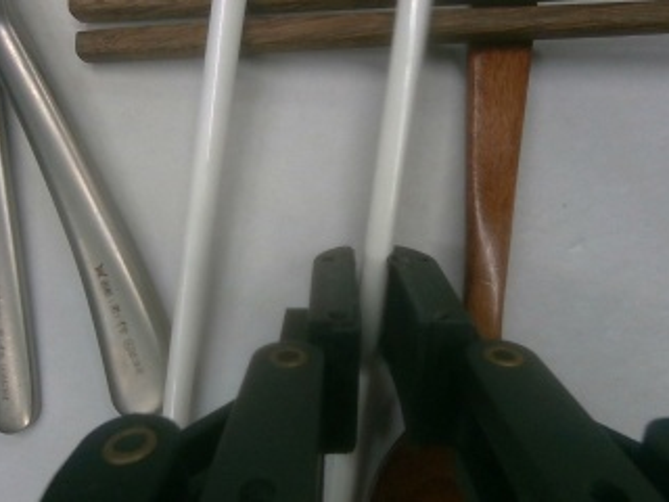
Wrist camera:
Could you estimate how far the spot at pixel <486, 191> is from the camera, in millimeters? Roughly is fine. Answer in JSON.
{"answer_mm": 104}
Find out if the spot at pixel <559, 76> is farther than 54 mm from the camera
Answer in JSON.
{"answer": true}
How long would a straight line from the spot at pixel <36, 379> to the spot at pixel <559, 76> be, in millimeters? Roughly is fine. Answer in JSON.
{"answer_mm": 154}
